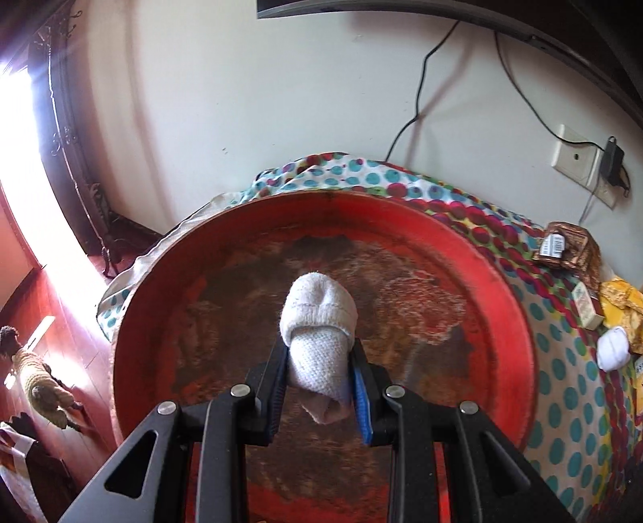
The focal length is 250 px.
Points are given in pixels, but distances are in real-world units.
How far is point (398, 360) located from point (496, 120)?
402 mm

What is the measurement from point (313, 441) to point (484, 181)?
1.496ft

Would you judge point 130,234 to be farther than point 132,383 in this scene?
Yes

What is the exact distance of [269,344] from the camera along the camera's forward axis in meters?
0.183

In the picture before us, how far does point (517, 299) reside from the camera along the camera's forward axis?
0.156m

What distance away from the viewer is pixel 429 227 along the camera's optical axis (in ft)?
0.781

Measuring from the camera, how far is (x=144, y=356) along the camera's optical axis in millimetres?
158

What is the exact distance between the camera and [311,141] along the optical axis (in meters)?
0.463

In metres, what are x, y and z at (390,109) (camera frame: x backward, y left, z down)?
(-0.346, -0.128, -0.294)

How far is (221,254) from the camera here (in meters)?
0.253

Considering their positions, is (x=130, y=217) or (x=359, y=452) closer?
(x=359, y=452)

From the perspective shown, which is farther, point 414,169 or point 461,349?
point 414,169

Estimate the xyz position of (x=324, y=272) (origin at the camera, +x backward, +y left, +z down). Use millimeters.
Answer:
(-235, -7, -5)

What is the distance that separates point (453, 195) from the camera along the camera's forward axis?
31.4 centimetres

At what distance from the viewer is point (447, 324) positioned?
0.618 feet

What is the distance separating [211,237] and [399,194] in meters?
0.273

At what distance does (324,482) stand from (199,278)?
21.2 cm

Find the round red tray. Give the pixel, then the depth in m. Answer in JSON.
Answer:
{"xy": [498, 290], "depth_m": 0.174}
